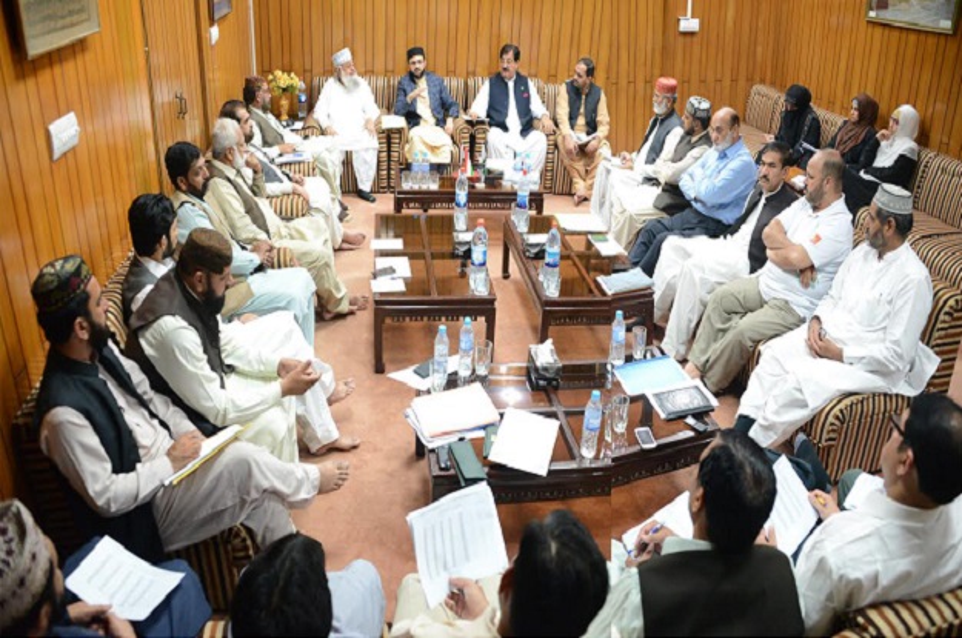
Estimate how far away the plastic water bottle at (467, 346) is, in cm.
389.1
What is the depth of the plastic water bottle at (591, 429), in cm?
342.3
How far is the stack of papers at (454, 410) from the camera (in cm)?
354.1
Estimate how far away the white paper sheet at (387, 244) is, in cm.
539.5
